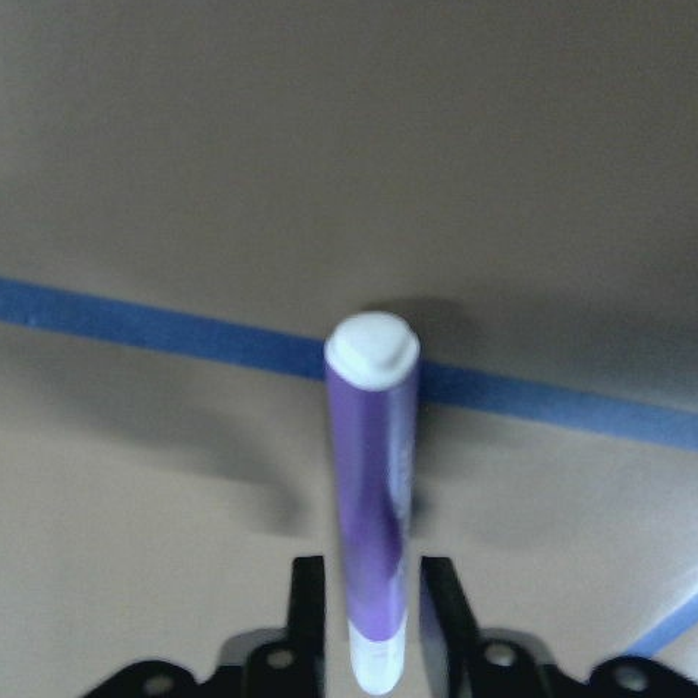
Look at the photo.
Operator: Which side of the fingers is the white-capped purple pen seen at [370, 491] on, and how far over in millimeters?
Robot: 4 mm to the left.
